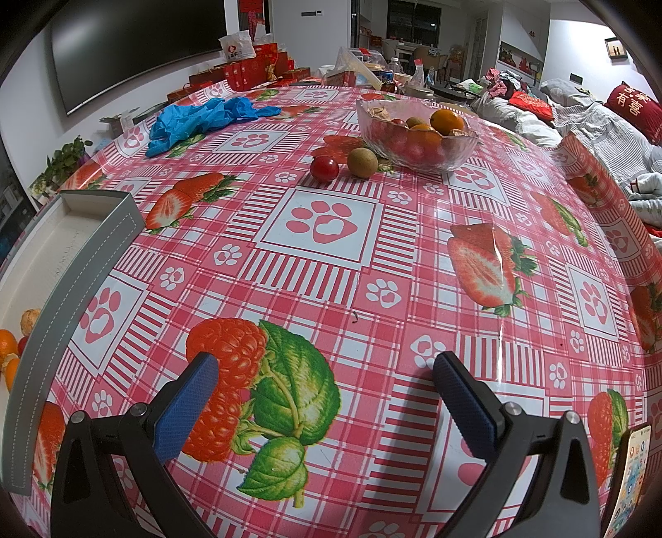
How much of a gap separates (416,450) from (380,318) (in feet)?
0.224

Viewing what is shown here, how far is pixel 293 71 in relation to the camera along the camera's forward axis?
6.390ft

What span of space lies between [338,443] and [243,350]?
0.062 m

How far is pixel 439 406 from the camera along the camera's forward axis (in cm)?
9.9

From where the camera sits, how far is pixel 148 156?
0.874 ft

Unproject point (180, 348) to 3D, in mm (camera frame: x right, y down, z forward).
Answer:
(-76, 34, 116)

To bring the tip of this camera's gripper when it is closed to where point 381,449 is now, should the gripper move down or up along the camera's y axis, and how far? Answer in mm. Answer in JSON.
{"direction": "down", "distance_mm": 34}

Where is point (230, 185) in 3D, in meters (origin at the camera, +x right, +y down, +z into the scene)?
(-0.082, -0.085, 0.201)

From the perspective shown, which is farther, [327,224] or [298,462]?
[327,224]

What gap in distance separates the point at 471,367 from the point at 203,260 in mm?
169

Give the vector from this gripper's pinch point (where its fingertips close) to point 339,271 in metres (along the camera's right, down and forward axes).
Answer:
(0.008, -0.043, 0.016)

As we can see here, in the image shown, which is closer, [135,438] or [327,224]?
[135,438]

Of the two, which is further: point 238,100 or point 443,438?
point 238,100

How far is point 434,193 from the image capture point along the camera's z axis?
7.65 inches

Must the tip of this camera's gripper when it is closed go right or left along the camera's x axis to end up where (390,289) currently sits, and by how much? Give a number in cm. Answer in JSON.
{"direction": "right", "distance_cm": 3.5}

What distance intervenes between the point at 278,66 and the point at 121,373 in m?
2.890

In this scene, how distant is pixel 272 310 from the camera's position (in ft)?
0.428

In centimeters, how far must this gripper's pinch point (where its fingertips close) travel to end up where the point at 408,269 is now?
6.8

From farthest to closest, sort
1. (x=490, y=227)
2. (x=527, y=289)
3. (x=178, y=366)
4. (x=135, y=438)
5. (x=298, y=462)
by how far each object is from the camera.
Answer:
(x=490, y=227), (x=527, y=289), (x=178, y=366), (x=298, y=462), (x=135, y=438)

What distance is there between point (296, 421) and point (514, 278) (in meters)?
0.164

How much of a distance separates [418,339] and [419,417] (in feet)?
0.130

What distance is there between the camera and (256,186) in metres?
0.198

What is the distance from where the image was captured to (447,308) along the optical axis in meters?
0.129

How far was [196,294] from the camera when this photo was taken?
136 mm

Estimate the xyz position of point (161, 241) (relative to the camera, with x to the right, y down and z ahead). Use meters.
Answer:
(-0.124, -0.032, 0.164)

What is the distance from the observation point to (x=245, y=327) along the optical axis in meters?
0.124

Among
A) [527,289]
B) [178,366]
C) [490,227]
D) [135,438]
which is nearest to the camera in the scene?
[135,438]
